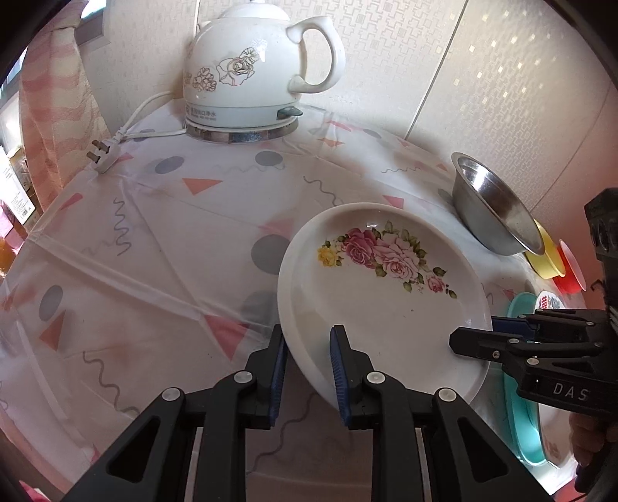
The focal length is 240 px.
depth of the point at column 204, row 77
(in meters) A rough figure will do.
0.16m

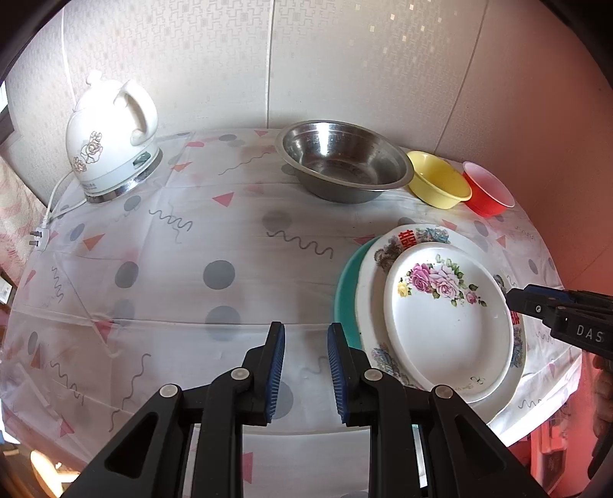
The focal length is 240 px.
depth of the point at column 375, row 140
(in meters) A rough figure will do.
0.30m

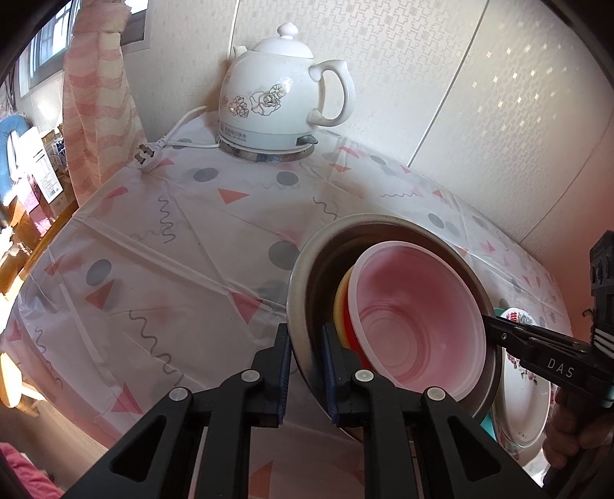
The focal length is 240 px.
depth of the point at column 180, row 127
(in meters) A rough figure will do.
0.31m

